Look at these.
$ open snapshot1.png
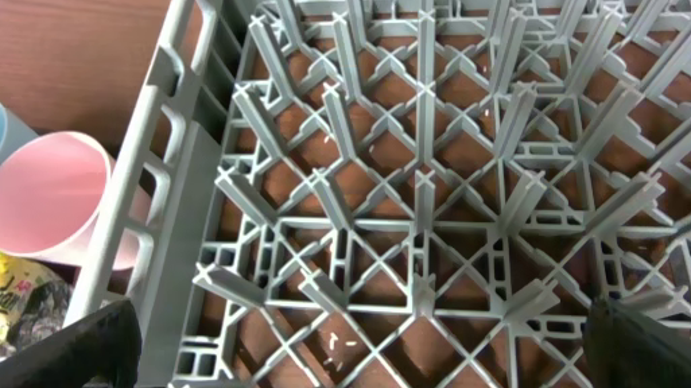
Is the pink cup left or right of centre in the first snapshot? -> left
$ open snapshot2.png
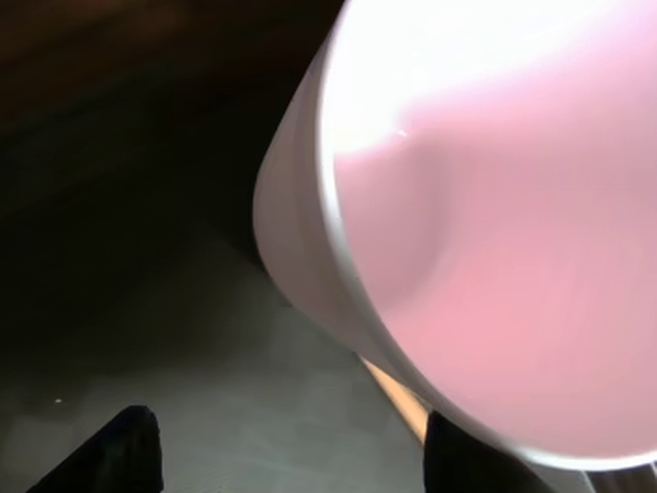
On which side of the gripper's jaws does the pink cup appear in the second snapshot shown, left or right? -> right
